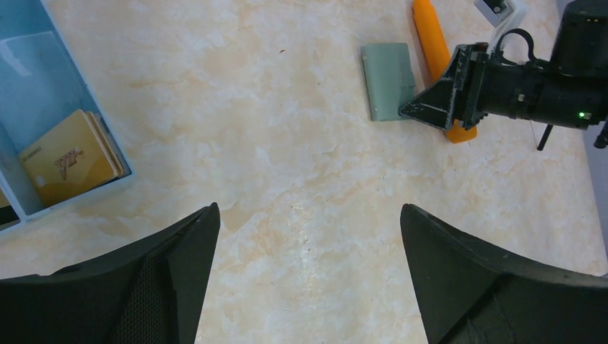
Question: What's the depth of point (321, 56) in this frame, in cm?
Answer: That's 41.3 cm.

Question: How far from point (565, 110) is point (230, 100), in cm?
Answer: About 35.5 cm, straight-line.

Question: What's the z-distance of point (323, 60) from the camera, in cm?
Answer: Roughly 41.3 cm.

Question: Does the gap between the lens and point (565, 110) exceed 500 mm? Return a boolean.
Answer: false

